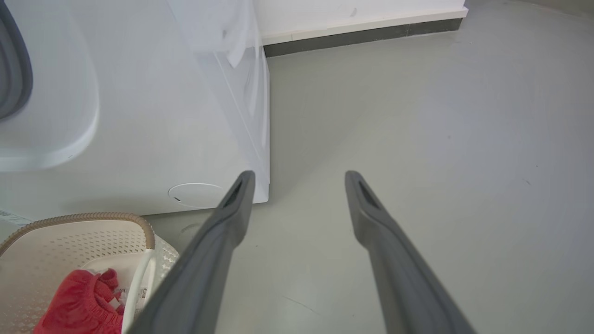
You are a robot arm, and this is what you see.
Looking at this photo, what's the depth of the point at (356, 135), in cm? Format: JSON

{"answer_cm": 58.8}

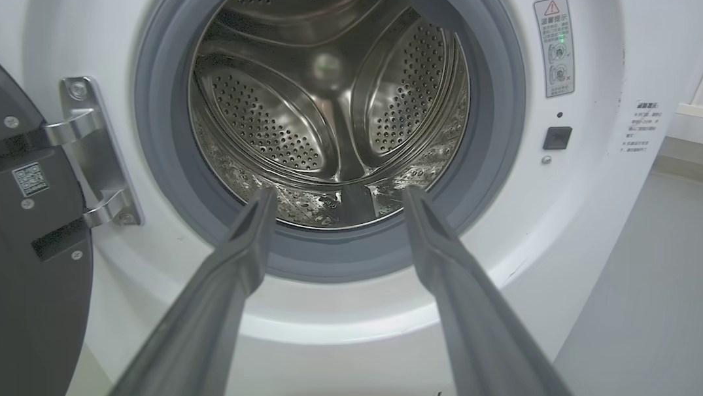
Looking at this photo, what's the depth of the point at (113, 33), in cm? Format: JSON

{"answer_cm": 22.9}

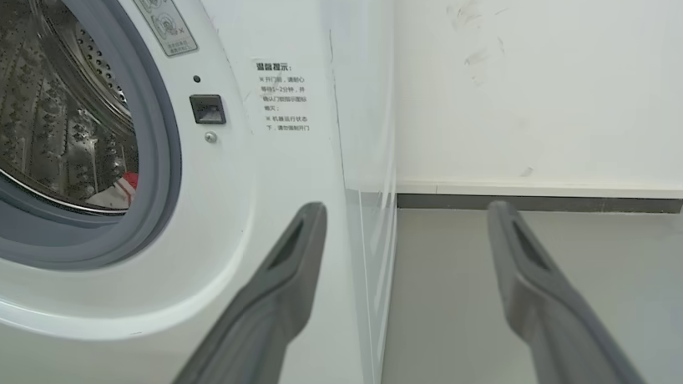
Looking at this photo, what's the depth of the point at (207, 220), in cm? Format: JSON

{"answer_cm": 38.3}

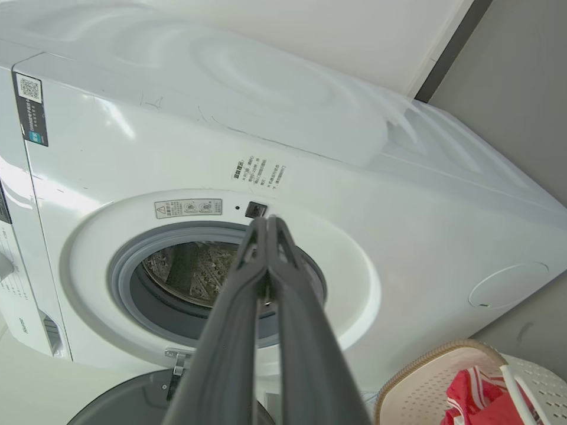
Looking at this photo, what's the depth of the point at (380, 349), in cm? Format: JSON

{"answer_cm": 55.4}

